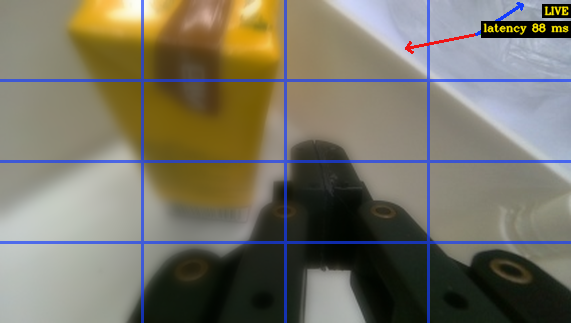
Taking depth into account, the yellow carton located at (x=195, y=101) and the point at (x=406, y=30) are 0.236 meters apart.
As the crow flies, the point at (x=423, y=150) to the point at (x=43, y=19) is 0.155 meters.
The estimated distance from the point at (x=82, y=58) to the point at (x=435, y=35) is 0.247 meters.
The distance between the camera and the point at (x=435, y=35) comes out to 0.230 meters.
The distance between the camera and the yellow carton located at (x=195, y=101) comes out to 0.070 meters.
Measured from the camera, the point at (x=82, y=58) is 0.060 meters away.
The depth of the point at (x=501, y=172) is 0.110 meters.
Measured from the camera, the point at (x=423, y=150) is 0.129 meters away.
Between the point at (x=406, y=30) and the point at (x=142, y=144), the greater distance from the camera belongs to the point at (x=406, y=30).
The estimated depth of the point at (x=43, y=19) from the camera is 0.102 meters.
